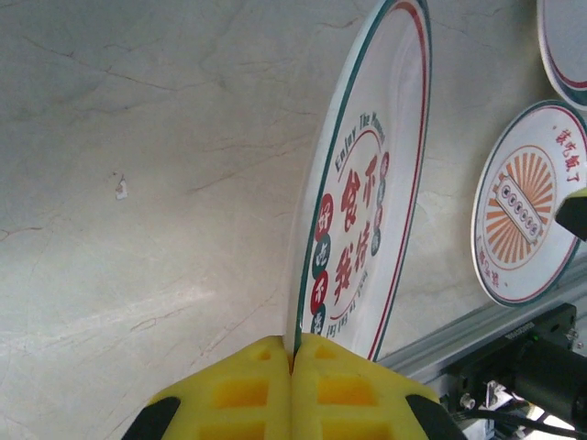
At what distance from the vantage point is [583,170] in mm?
339

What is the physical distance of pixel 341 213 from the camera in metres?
0.14

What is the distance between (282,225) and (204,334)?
0.08m

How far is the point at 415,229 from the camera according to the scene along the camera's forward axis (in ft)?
0.87

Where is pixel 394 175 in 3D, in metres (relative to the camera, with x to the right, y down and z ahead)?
(0.058, -0.025, 0.196)

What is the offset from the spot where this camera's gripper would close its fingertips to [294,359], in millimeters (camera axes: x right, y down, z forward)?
(1, -6, -16)

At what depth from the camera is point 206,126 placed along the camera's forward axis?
0.18 metres

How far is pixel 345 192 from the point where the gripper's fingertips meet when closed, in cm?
6.5

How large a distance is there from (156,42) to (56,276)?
0.12 m

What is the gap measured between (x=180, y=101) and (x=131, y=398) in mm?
156

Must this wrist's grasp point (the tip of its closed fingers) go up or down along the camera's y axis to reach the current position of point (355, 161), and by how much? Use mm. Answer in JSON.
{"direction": "up", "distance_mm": 58}

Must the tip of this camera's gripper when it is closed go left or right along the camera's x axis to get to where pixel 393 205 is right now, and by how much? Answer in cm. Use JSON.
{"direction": "right", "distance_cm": 6.0}

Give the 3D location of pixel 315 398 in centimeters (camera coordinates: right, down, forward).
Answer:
(0.5, 3.1, 6.3)

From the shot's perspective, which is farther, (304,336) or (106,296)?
(106,296)

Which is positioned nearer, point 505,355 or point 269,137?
point 269,137

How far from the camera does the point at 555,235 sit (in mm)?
345

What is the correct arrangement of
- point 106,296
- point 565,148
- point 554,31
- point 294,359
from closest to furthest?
point 294,359
point 106,296
point 554,31
point 565,148

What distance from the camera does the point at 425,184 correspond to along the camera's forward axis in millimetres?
263

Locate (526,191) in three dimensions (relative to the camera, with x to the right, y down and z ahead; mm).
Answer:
(210, -27, 315)

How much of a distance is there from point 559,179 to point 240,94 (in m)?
0.32

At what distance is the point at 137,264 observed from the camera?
17.9 cm

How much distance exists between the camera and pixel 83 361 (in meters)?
0.17

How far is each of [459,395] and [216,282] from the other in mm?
262

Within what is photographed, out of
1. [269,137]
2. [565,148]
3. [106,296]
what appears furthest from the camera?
[565,148]

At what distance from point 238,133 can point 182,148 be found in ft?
0.10

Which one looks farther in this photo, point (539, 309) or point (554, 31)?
point (539, 309)

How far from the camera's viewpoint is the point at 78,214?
163mm
